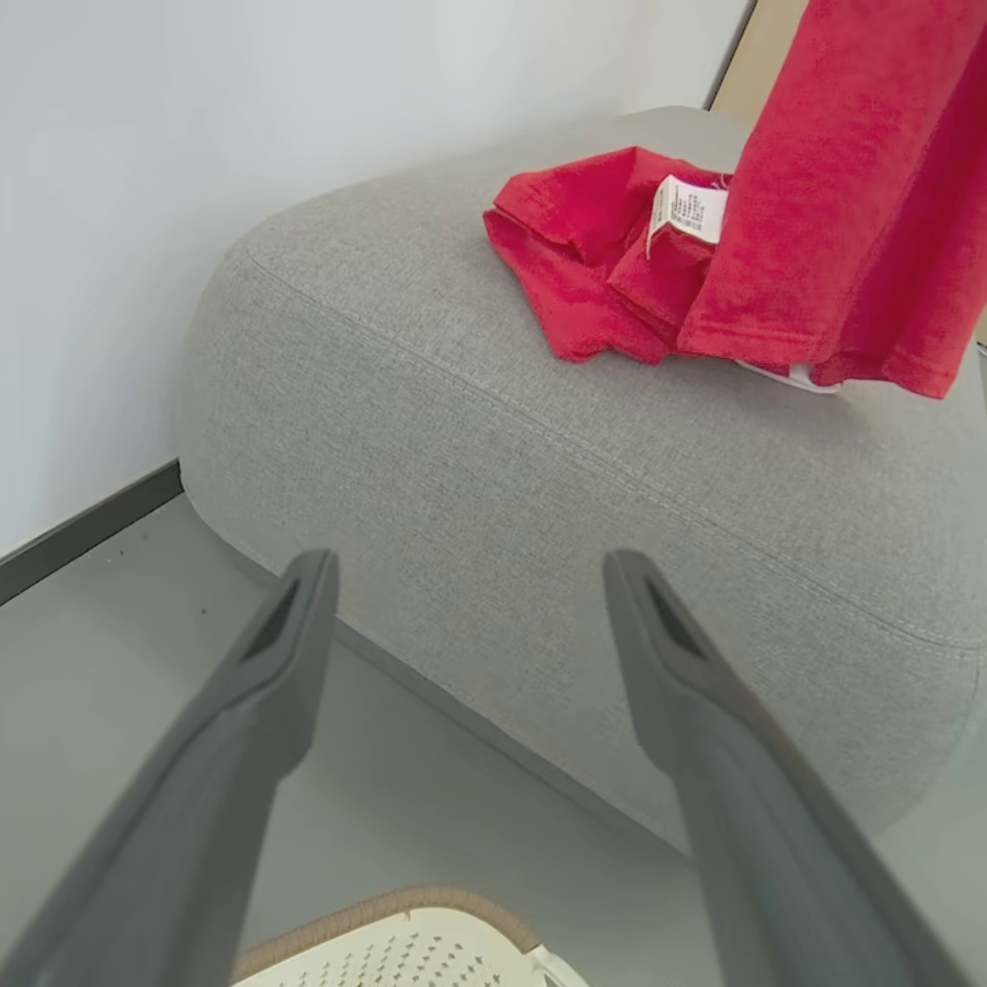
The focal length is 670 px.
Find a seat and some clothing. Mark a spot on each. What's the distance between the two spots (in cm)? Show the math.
Seat: pixel (569, 481), depth ≈ 35.0 cm
Clothing: pixel (843, 206), depth ≈ 30.0 cm
Difference across the image ≈ 17.2 cm
Depth difference = 35.0 − 30.0 = 5.0 cm
Straight-line distance = √(difference across the image² + depth difference²) = √(17.2² + 5.0²) = 17.9 cm
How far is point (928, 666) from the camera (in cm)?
31.8
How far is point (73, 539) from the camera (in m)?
0.577
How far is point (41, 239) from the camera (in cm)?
41.6
